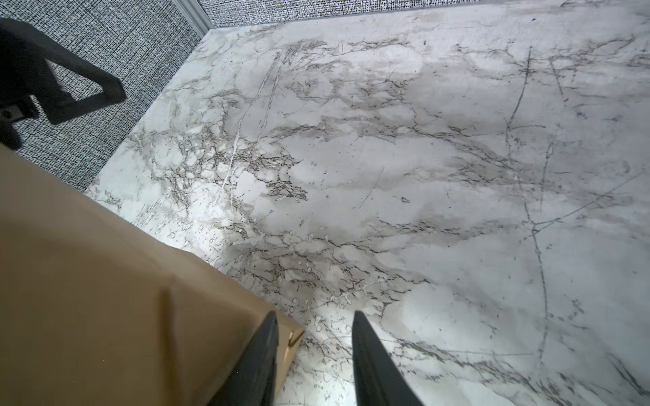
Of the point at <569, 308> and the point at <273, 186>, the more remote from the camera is the point at <273, 186>.
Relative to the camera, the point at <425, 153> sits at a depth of 25.0 centimeters.
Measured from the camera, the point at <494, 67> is 26.3 centimeters away.
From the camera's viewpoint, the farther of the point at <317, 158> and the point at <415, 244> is the point at <317, 158>.
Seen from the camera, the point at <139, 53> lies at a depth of 60.8 centimeters.
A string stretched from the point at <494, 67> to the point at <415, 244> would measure 21.8 centimeters.
